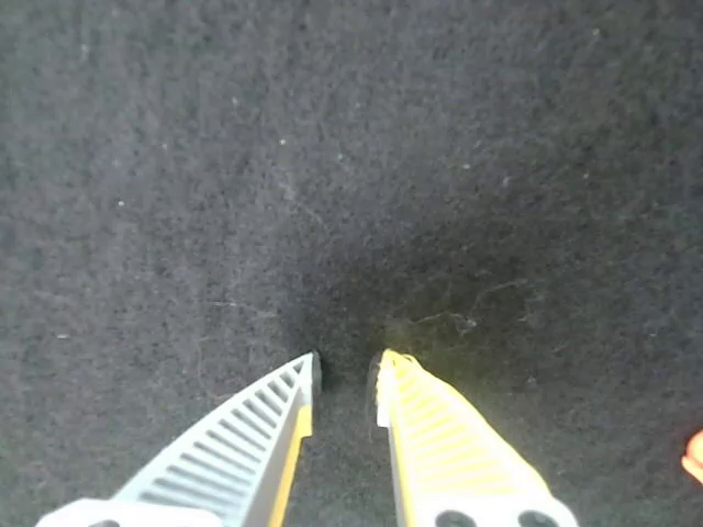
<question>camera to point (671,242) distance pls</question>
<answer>Roughly 118 millimetres</answer>
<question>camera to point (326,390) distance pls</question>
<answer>Roughly 143 millimetres</answer>
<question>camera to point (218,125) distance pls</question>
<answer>Roughly 113 millimetres</answer>
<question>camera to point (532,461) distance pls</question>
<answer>Roughly 152 millimetres</answer>
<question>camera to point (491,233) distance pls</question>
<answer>Roughly 119 millimetres</answer>
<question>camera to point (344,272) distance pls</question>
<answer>Roughly 126 millimetres</answer>
